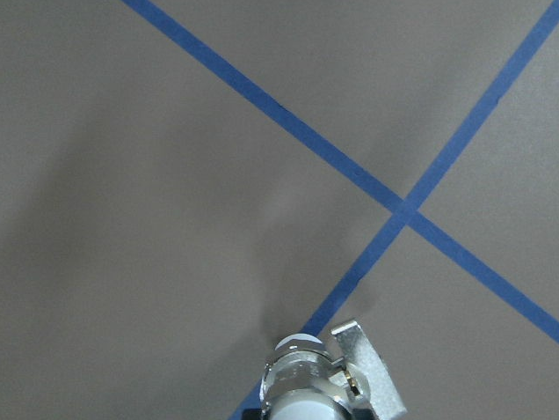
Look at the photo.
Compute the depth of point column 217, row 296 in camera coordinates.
24.2 cm
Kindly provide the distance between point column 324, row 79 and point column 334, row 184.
6.1 cm
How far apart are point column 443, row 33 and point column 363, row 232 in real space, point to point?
12.3 cm
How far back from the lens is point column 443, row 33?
23.5 cm
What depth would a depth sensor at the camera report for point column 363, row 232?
23.9 cm
